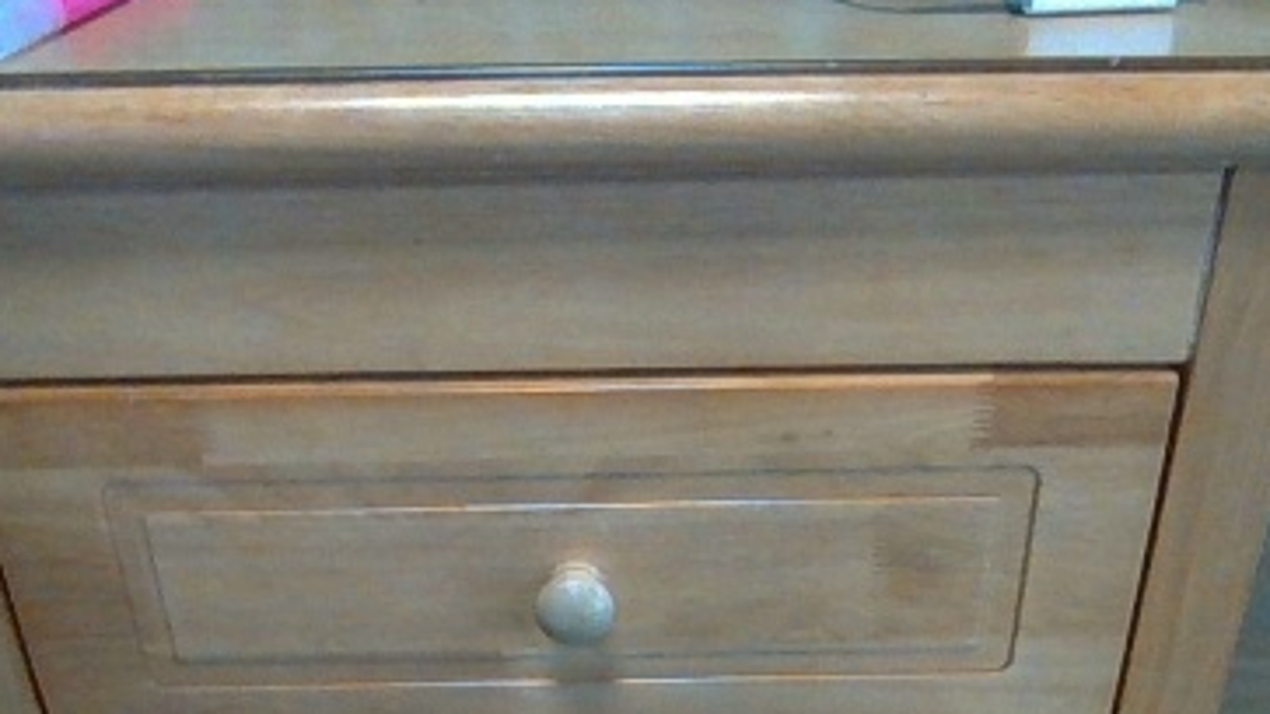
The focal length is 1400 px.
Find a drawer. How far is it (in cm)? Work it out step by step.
Location: (890, 558)
Edge pixels: (4, 572), (1141, 555)
Size in pixels = sqrt((1141 - 4)^2 + (572 - 555)^2) = 1137 px
Actual size ≈ 36.8 cm
Distance from the camera = focal length * actual size / size in pixels = 1400 * 36.8 / 1137 = 45.3 cm
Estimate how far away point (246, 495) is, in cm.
43.4
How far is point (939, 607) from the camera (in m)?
0.460
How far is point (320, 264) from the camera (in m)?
0.394
